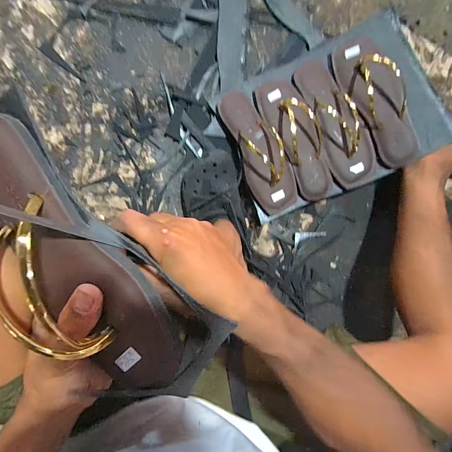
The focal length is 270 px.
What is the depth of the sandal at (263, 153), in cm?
49.5
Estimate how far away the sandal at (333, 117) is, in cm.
50.4
